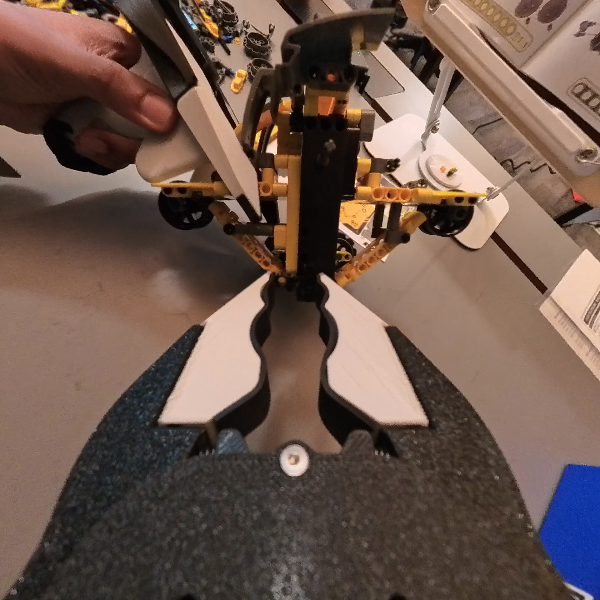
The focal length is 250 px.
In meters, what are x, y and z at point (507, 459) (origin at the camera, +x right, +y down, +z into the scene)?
(0.201, 0.154, 0.243)

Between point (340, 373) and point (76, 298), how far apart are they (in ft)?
0.695

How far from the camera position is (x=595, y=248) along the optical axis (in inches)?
76.37

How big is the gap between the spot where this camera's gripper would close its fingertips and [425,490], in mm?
119

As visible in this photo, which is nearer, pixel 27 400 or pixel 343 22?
pixel 343 22

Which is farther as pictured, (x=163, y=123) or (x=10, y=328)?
(x=10, y=328)

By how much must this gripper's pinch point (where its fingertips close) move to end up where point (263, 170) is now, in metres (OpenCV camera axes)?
(-0.021, -0.061, -0.006)

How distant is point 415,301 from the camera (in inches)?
11.07

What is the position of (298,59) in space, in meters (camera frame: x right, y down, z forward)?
(-0.001, -0.100, 0.105)

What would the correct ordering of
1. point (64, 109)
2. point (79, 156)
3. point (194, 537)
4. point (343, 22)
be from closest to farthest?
point (194, 537)
point (343, 22)
point (64, 109)
point (79, 156)

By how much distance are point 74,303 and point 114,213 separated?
0.084 meters

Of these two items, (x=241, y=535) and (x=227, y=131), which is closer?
(x=241, y=535)

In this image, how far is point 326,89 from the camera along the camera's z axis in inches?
4.58

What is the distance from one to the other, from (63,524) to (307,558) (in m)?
0.045

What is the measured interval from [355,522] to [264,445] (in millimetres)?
165

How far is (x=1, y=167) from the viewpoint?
7.85 inches

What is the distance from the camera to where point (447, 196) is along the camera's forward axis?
149mm

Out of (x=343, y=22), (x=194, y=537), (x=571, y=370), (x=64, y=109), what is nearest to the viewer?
(x=194, y=537)

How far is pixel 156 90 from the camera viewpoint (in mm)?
128

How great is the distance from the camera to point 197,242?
232mm

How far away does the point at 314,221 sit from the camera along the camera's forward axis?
145mm

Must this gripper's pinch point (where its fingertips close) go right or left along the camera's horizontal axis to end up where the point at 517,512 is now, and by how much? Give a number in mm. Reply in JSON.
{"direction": "right", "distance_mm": 42}

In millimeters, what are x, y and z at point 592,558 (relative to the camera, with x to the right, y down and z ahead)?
(215, 190, 185)

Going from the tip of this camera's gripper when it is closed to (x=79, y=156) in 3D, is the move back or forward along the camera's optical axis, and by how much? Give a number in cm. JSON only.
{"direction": "forward", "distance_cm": 2.5}

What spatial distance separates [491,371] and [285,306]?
9.38 inches

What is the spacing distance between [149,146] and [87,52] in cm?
4.6

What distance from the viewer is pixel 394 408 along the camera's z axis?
0.066 meters
